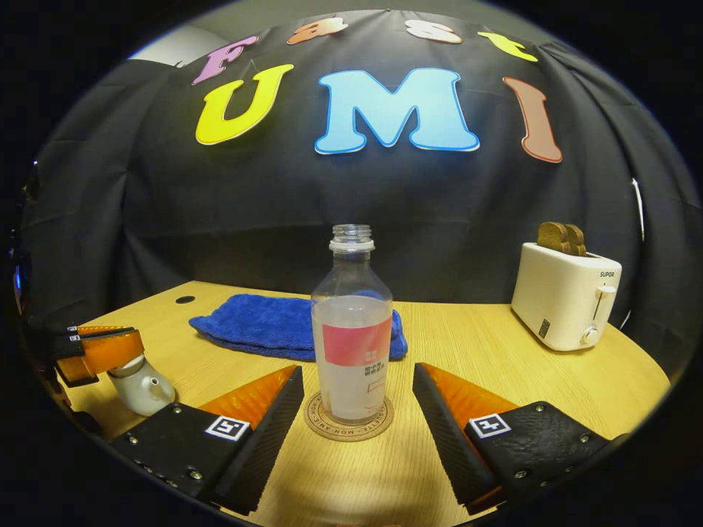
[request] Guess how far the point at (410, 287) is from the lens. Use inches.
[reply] 19.6 inches
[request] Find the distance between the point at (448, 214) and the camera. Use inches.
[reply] 17.4 inches
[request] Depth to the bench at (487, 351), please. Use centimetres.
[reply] 27.6 centimetres
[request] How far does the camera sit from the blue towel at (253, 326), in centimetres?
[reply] 32.8 centimetres
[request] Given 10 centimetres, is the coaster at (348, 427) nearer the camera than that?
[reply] no
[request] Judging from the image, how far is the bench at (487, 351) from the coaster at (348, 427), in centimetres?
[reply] 22.9 centimetres
